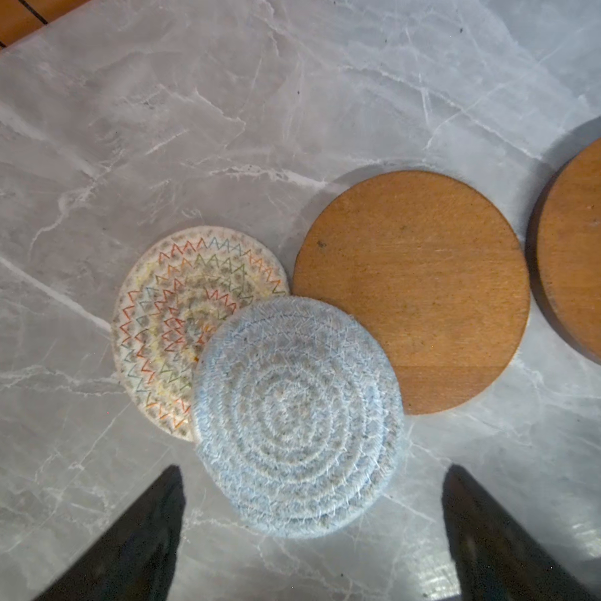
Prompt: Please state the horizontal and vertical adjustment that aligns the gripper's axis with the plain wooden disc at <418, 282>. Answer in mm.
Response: right: 51 mm, then up: 21 mm

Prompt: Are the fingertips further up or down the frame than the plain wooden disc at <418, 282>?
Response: down

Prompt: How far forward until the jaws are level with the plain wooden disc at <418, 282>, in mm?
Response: 83 mm

